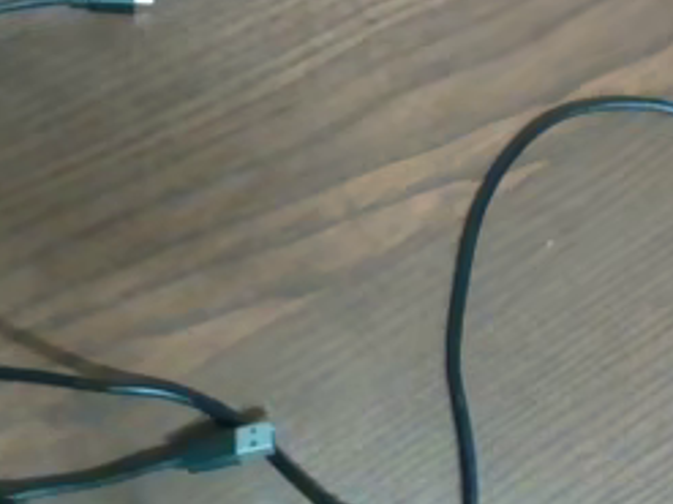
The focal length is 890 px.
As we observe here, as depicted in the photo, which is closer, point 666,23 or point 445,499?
point 445,499

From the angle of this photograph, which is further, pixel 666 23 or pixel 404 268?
pixel 666 23

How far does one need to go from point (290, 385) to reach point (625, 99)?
0.576 feet

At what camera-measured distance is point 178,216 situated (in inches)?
12.76

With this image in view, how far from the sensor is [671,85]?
0.36 metres

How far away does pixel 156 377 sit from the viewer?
30.7cm

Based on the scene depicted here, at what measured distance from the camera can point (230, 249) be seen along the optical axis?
32.3cm

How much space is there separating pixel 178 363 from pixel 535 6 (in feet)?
0.67

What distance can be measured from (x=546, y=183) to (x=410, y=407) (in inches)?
4.02

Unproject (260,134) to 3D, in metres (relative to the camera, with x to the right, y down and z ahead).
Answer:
(-0.029, -0.044, 0.337)

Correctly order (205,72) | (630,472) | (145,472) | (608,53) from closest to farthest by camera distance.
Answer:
(145,472) < (630,472) < (205,72) < (608,53)

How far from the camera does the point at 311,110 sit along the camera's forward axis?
0.34 m

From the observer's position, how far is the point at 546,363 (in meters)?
0.33

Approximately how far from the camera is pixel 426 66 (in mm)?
353

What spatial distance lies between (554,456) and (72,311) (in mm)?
179

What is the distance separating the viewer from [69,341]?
12.06 inches

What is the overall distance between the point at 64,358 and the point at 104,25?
13.0 cm

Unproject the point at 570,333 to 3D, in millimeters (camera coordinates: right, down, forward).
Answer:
(86, 30, 331)

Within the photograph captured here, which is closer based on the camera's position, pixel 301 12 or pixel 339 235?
pixel 339 235

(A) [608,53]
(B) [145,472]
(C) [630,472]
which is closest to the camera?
(B) [145,472]

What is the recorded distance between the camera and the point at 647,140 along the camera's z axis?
356mm

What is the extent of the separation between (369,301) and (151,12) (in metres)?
0.14

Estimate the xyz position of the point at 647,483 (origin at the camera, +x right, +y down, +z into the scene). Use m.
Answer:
(0.110, 0.083, 0.319)
